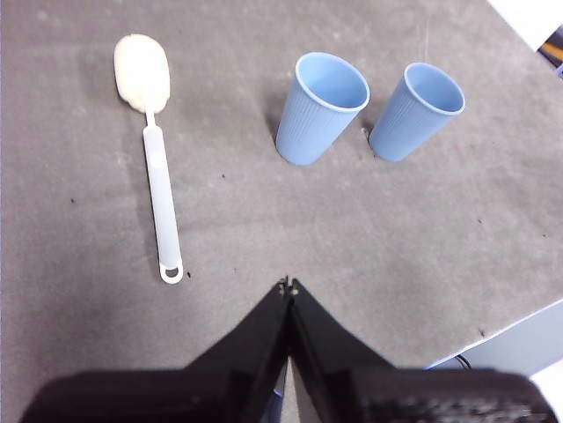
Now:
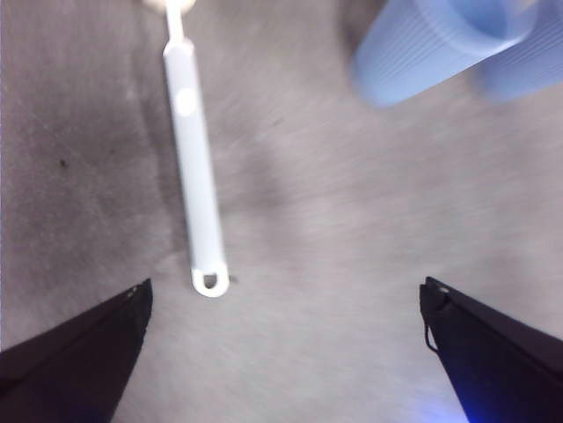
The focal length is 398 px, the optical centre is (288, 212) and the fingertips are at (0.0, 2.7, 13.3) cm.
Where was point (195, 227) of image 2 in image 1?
[162, 238]
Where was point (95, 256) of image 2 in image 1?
[90, 256]
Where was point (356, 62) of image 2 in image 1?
[278, 138]
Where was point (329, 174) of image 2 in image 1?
[261, 207]
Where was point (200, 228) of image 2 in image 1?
[165, 239]
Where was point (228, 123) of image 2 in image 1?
[187, 177]
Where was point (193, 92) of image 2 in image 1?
[163, 155]
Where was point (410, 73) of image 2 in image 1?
[308, 134]
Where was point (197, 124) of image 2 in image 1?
[165, 173]
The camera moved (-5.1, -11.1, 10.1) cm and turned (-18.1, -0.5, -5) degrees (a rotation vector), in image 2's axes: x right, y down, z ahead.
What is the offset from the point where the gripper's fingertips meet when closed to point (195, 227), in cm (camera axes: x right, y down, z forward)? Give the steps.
Same point in image 1: (162, 238)
Lens distortion: small
With the camera's turn undone = (162, 238) rotated by (18.1, 0.5, 5) degrees = (165, 99)
Shift in y = 99 - 227 = -128 px
Pixels from centre = 99 - 212 = -113 px
Depth = (focal length · move down - pixels from centre · move ahead) / shift = (398 · (-11.1) - (-113) · 10.1) / (-128) = (-4417.8 - (-1141.3)) / (-128) = -3276.5 / (-128) = 25.6 cm
Right of the camera = (x - centre x) · depth / focal length = (195 - 288) · 25.6 / 398 = -6.0 cm
Down from the camera = (y - centre y) · depth / focal length = (227 - 212) · 25.6 / 398 = 1.0 cm
From the fingertips = (right, down, depth) - fingertips = (-6.0, 1.0, 25.6) - (0.0, 2.7, 13.3) = (-6.0, -1.7, 12.3) cm
Is that point where the fingertips would close? no
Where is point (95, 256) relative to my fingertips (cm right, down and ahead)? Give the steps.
Same point in image 1: (90, 256)
Lens distortion: small
With the camera's turn undone = (90, 256) rotated by (18.1, 0.5, 5) degrees = (92, 111)
Shift in y = 111 - 256 = -145 px
Pixels from centre = 111 - 212 = -101 px
Depth = (focal length · move down - pixels from centre · move ahead) / shift = (398 · (-11.1) - (-101) · 10.1) / (-145) = (-4417.8 - (-1020.1)) / (-145) = -3397.7 / (-145) = 23.4 cm
Right of the camera = (x - centre x) · depth / focal length = (95 - 288) · 23.4 / 398 = -11.3 cm
Down from the camera = (y - centre y) · depth / focal length = (256 - 212) · 23.4 / 398 = 2.6 cm
From the fingertips = (right, down, depth) - fingertips = (-11.3, 2.6, 23.4) - (0.0, 2.7, 13.3) = (-11.3, -0.1, 10.1) cm
Is that point where the fingertips would close? no
